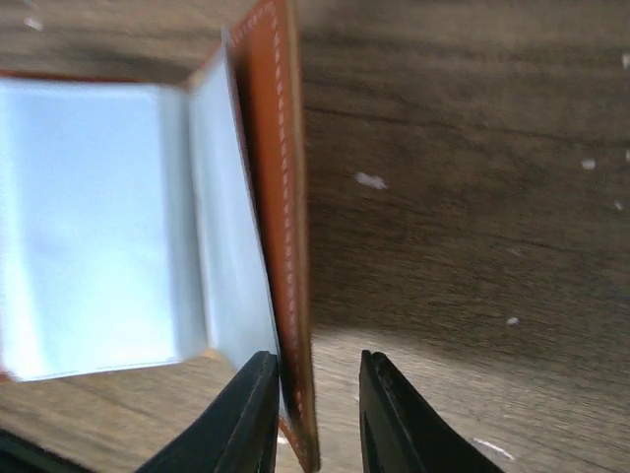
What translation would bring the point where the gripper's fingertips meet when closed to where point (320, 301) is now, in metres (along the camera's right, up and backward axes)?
(0.001, 0.012, -0.041)

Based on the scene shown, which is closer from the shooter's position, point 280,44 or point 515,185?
point 280,44

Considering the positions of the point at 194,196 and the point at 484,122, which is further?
the point at 194,196

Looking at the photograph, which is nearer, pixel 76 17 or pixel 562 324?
pixel 562 324

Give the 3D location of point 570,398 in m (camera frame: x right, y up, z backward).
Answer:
(0.077, -0.049, -0.114)

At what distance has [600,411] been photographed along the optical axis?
0.368 ft

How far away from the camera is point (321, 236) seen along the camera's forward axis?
13.3 cm

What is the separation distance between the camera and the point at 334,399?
0.139 meters

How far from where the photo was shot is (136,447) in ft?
0.567

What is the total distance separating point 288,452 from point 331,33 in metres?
0.152

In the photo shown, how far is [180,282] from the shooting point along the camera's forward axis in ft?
0.443

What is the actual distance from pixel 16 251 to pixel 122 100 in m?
0.059

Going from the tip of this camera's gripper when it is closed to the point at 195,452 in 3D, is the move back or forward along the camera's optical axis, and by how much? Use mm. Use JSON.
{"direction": "back", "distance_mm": 42}

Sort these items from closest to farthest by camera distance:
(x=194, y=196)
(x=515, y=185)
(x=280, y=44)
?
(x=280, y=44) → (x=515, y=185) → (x=194, y=196)

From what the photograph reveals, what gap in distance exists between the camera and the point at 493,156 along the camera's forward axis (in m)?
0.113

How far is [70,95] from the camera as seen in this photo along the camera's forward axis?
0.122 metres

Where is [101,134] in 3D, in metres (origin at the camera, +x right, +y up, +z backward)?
(-0.069, 0.033, -0.125)

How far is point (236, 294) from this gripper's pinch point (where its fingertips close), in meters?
0.039

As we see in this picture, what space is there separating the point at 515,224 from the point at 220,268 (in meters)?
0.094

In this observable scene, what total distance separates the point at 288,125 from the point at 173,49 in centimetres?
8.3

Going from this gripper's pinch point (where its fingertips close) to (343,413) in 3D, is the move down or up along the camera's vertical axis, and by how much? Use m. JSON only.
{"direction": "down", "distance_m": 0.030}

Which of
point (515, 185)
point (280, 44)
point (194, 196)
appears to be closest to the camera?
point (280, 44)

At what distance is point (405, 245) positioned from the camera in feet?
0.408

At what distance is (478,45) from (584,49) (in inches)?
1.05

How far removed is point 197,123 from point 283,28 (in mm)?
56

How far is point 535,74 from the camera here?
0.107 meters

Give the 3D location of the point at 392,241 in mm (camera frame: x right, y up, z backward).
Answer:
(26, -2, -125)
